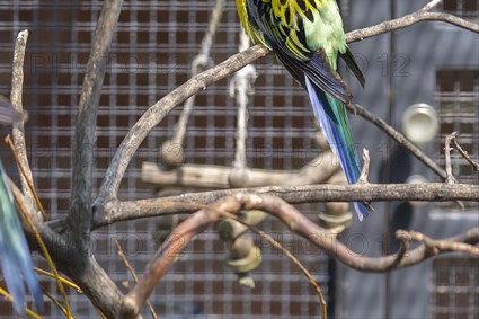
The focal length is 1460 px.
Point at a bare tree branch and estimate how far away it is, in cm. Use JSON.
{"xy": [18, 105], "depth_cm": 112.7}
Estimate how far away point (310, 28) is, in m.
1.465
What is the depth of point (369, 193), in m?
1.007
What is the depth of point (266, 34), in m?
1.497
